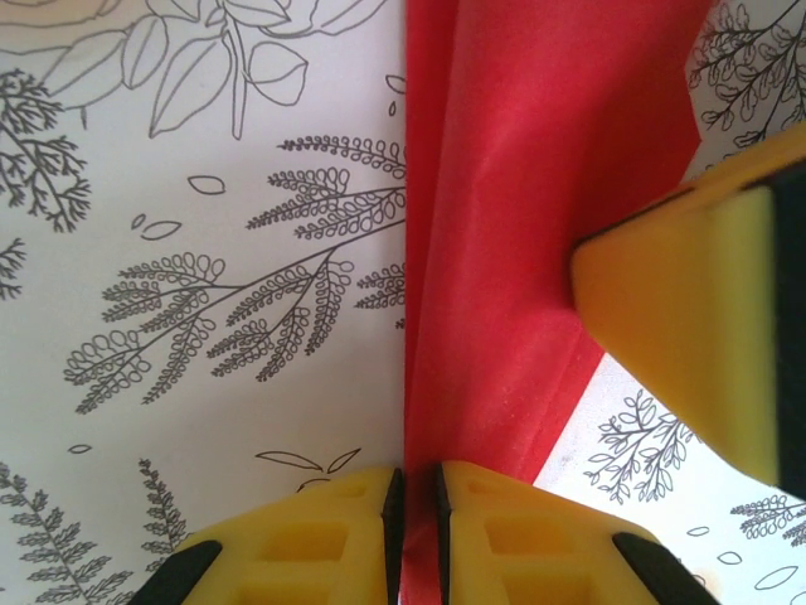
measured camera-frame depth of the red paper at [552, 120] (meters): 0.082
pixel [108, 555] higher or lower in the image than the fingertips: lower
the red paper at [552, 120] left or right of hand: right
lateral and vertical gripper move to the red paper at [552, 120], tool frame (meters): right 0.023, then up 0.064
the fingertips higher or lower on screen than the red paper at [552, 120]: lower
